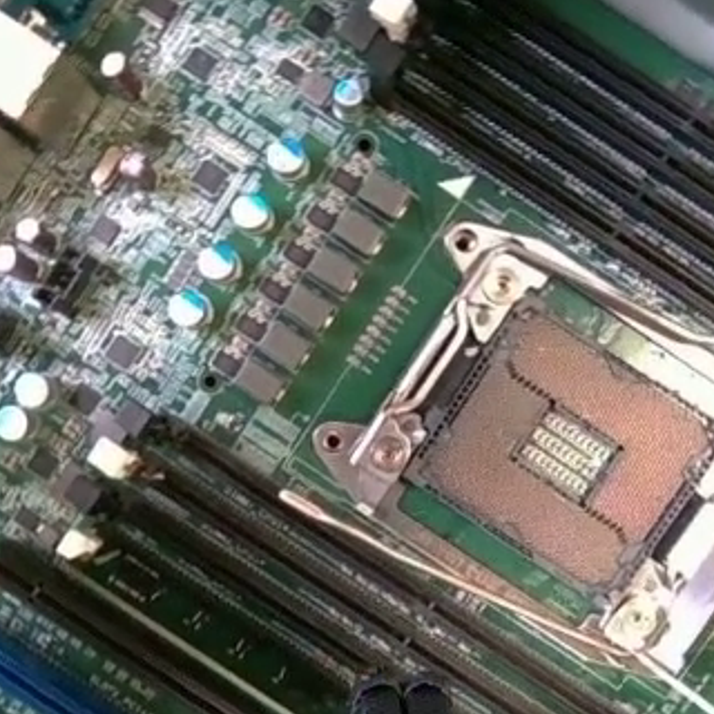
Question: How wide do my fingers need to spread to hold the empty processor socket in cm?
Answer: The empty processor socket has a width of 5.9 cm.

